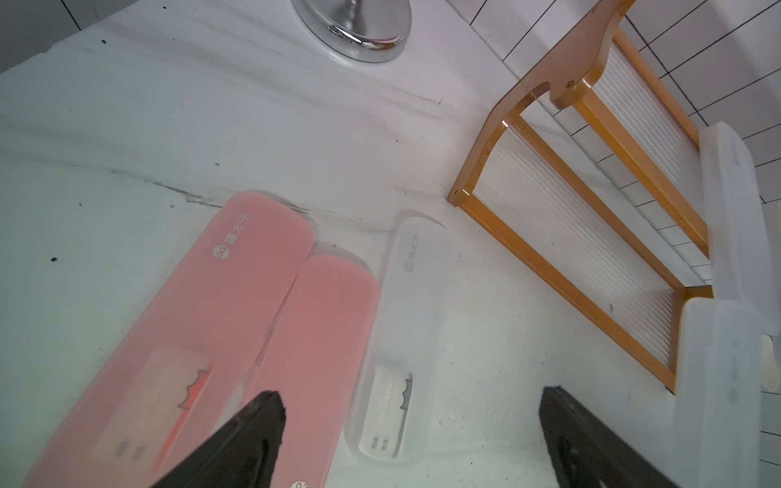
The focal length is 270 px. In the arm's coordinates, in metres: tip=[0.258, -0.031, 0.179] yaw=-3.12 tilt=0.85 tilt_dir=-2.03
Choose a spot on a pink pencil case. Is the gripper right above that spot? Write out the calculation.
Pink pencil case: at (147, 410)
Going straight down, the gripper lands at: (315, 356)
Error right in the image ≈ -0.104 m
Error up in the image ≈ -0.026 m
Image right, in the arm's axes = (cos(yaw), sin(yaw)) = (cos(-3.12), sin(-3.12)) = (-1.000, -0.022)
Image up, in the arm's axes = (-sin(yaw), cos(yaw)) = (0.022, -1.000)
Move = error right * image right + error up * image up = -0.104 * (-1.000, -0.022) + (-0.026) * (0.022, -1.000) = (0.103, 0.028) m
Goal = tip + move = (0.258, -0.031) + (0.103, 0.028) = (0.361, -0.003) m
Length of the move = sqrt(0.103^2 + 0.028^2) = 0.107 m
Lined up (within 0.02 m)? 0.107 >= 0.02, so no
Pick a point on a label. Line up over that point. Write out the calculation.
Label: at (136, 439)
Going straight down, the gripper lands at: (315, 356)
Error right in the image ≈ -0.106 m
Error up in the image ≈ -0.041 m
Image right, in the arm's axes = (cos(yaw), sin(yaw)) = (cos(-3.12), sin(-3.12)) = (-1.000, -0.022)
Image up, in the arm's axes = (-sin(yaw), cos(yaw)) = (0.022, -1.000)
Move = error right * image right + error up * image up = -0.106 * (-1.000, -0.022) + (-0.041) * (0.022, -1.000) = (0.105, 0.043) m
Goal = tip + move = (0.258, -0.031) + (0.105, 0.043) = (0.363, 0.012) m
Length of the move = sqrt(0.105^2 + 0.043^2) = 0.113 m
Lined up to begin with (within 0.02 m)? 0.113 >= 0.02, so no
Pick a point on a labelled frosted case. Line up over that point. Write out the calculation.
Labelled frosted case: at (386, 425)
Going straight down, the gripper lands at: (315, 356)
Error right in the image ≈ 0.068 m
Error up in the image ≈ -0.059 m
Image right, in the arm's axes = (cos(yaw), sin(yaw)) = (cos(-3.12), sin(-3.12)) = (-1.000, -0.022)
Image up, in the arm's axes = (-sin(yaw), cos(yaw)) = (0.022, -1.000)
Move = error right * image right + error up * image up = 0.068 * (-1.000, -0.022) + (-0.059) * (0.022, -1.000) = (-0.069, 0.058) m
Goal = tip + move = (0.258, -0.031) + (-0.069, 0.058) = (0.189, 0.027) m
Length of the move = sqrt((-0.069)^2 + 0.058^2) = 0.090 m
Lined up to begin with (within 0.02 m)? 0.090 >= 0.02, so no
